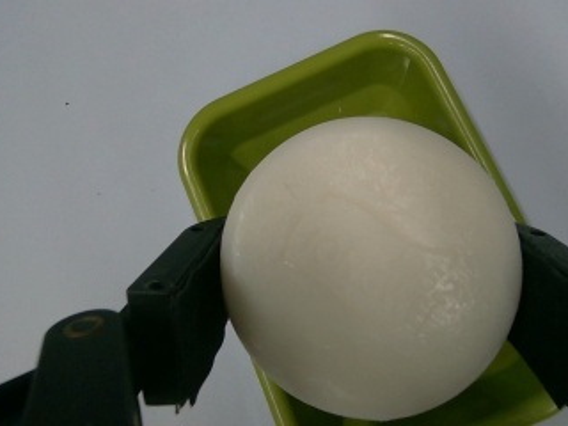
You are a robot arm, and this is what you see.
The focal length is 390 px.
1. Is the round white soap bar at [371, 258] less than 30 millimeters in width? Reply YES or NO.
NO.
2. Answer up or down. In the frame, which way is the round white soap bar at [371, 258] from the green soap dish at [377, 75]?
down
3. to bring the round white soap bar at [371, 258] to the green soap dish at [377, 75], closer to camera or farther from camera?
farther
4. Camera stays still; the green soap dish at [377, 75] moves. Right or left to be horizontally centred?
left
5. To be centred horizontally in the shot, must the round white soap bar at [371, 258] move to the right or to the left?
left
